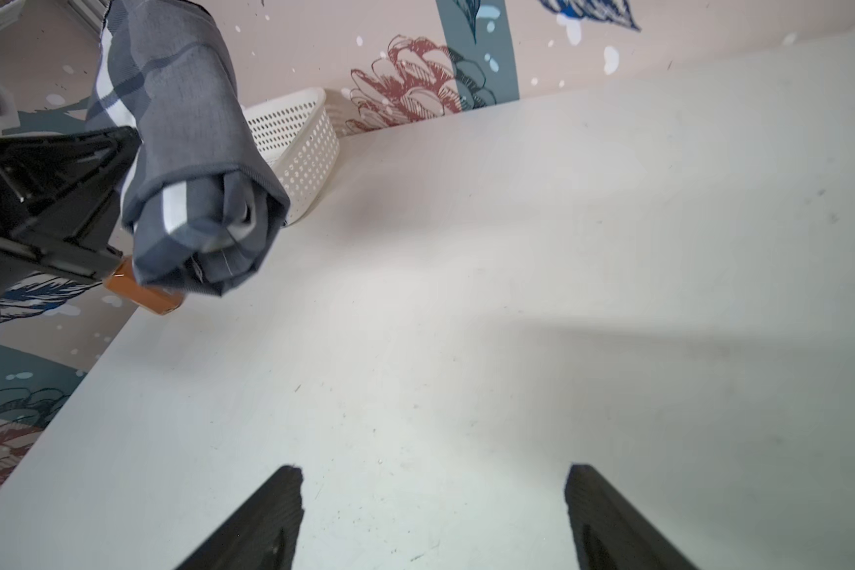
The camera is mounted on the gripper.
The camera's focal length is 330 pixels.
Q: Which horizontal and vertical shift centers the end effector on the grey cloth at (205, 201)?
A: 13.7 cm to the left / 4.5 cm up
Q: Quick one: depth of the grey cloth?
A: 19.9 cm
